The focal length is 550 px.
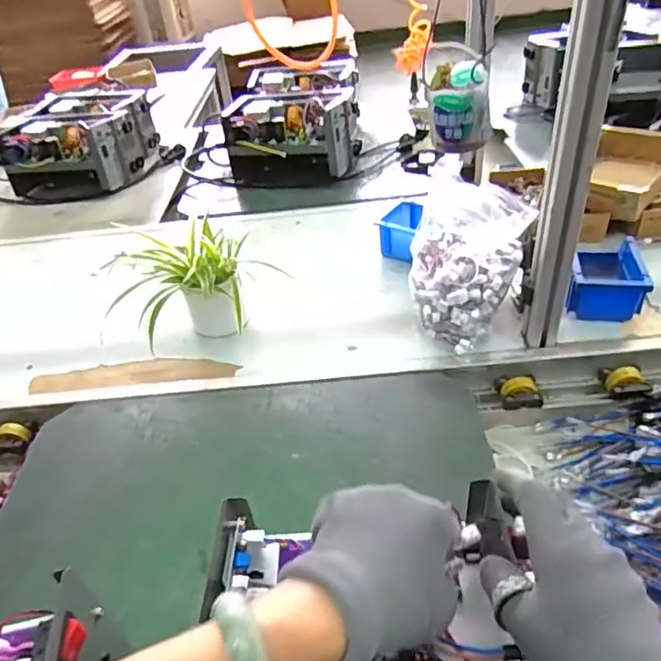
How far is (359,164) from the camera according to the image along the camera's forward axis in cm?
133.5

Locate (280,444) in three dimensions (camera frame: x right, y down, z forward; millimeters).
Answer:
(-64, 145, 702)

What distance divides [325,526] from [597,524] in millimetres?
455

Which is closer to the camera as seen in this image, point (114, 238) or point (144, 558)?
point (144, 558)

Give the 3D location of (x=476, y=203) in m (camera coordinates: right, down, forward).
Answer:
(0.206, -0.178, 0.776)

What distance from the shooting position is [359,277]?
0.976m

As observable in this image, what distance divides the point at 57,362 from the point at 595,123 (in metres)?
0.809

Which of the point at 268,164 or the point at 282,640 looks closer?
the point at 282,640

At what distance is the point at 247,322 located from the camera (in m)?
0.899

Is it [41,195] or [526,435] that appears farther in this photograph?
[41,195]

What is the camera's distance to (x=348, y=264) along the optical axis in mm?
1016

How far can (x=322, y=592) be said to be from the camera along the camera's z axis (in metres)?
0.283

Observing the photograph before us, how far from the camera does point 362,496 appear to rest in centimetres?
33.5

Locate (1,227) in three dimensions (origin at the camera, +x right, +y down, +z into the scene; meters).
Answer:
(-0.792, -0.248, 1.331)

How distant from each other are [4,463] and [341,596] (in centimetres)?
70.7

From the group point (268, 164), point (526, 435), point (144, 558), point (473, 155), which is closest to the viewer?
point (144, 558)

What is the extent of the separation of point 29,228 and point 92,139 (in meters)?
0.270

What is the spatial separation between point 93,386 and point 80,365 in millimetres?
62

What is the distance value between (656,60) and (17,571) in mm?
1589

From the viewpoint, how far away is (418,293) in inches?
31.72

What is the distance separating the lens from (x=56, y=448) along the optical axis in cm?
72.5

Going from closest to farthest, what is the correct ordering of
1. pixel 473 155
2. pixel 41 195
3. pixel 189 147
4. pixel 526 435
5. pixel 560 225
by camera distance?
pixel 560 225 → pixel 526 435 → pixel 473 155 → pixel 41 195 → pixel 189 147

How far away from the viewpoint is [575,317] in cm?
82.1
